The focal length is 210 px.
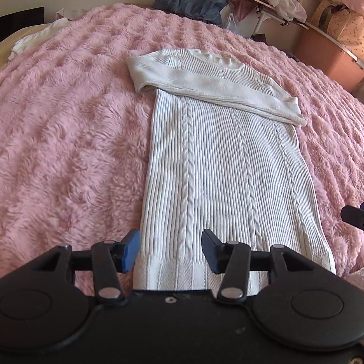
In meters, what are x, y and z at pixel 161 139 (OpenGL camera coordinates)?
(-0.030, 0.063, -0.304)

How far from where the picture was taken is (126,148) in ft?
0.94

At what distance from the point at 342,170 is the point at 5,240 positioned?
64.1 cm

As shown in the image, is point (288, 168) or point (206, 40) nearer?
point (288, 168)

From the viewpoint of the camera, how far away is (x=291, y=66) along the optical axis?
2.431 ft

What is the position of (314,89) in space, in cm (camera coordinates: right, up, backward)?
(53.5, 36.7, -65.5)

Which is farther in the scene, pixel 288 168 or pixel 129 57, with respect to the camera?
pixel 129 57

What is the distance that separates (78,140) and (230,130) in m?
0.25

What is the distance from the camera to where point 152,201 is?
0.24 metres

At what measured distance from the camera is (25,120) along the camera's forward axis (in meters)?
0.26

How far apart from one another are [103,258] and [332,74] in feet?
5.65

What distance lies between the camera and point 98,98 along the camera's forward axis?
314 mm

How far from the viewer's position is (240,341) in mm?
42

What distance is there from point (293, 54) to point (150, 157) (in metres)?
1.92

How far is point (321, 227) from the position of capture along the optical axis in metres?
0.29

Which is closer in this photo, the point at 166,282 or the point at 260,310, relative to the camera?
the point at 260,310

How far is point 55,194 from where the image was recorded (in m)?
0.22
